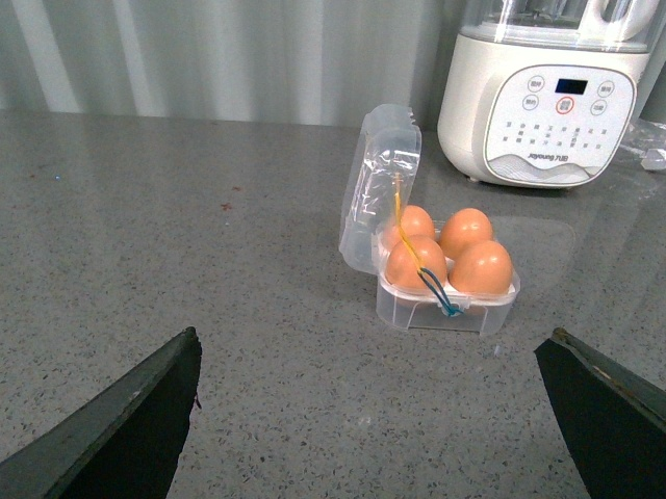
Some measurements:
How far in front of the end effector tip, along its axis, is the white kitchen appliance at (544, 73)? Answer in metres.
0.385 m

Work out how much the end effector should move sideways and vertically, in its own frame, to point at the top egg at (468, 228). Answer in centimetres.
right by 9.6 cm and down by 7.1 cm

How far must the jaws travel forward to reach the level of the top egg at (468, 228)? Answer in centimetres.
20.7 cm

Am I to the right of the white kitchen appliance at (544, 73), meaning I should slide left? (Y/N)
N

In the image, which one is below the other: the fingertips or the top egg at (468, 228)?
the fingertips

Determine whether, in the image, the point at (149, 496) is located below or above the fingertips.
below

